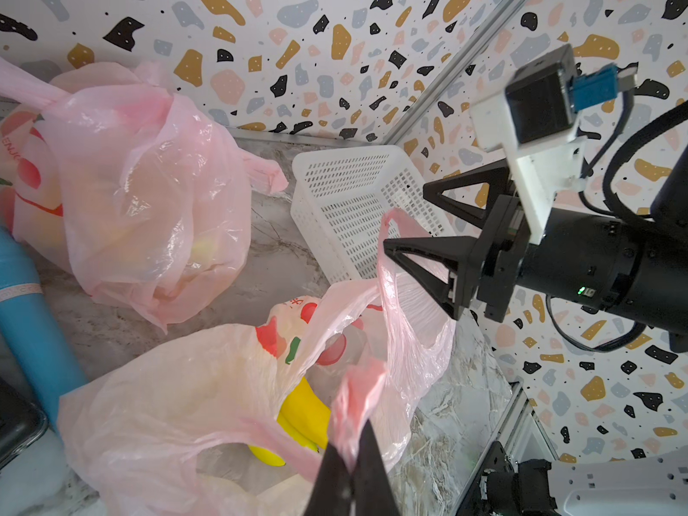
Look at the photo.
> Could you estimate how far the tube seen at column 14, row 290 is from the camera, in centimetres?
It's 26.3 cm away.
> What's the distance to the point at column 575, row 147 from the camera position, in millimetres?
It's about 155 mm away.
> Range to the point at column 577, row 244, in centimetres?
Roughly 17.5 cm.
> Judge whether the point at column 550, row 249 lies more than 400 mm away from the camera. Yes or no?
No.
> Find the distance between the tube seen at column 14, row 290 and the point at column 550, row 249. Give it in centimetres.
Best guess: 43.0 cm.
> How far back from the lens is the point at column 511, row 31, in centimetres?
Somewhere near 63.5 cm.
